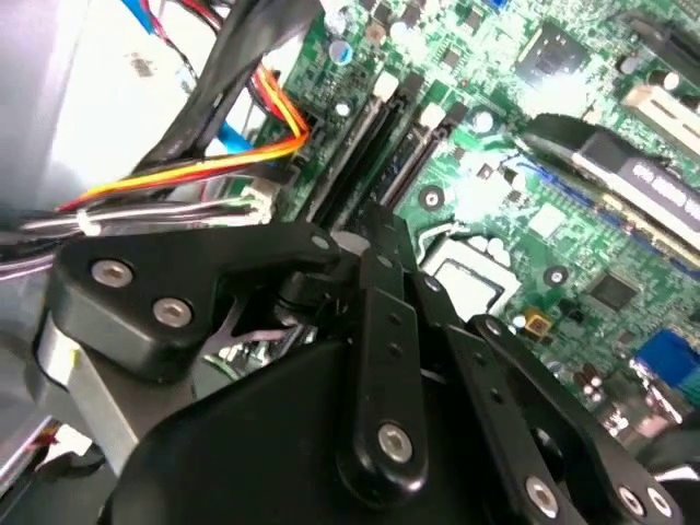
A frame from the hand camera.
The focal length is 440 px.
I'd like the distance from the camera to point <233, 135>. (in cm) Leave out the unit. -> 15.1
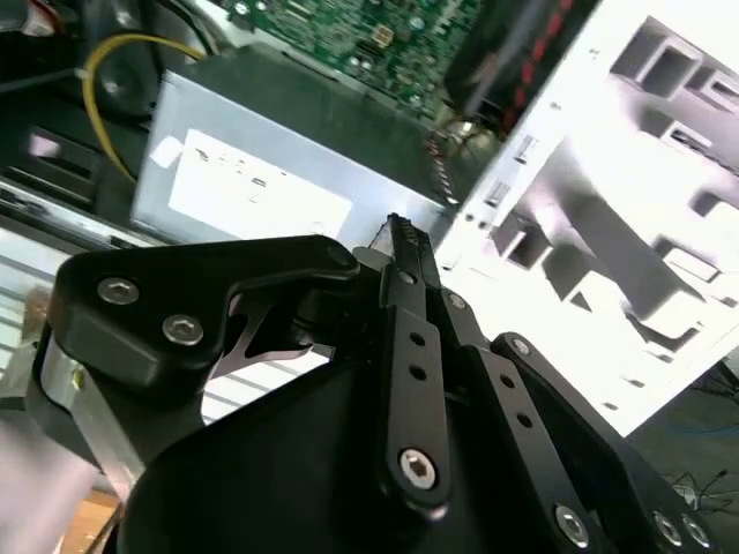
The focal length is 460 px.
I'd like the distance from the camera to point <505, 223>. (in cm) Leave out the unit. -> 37.4
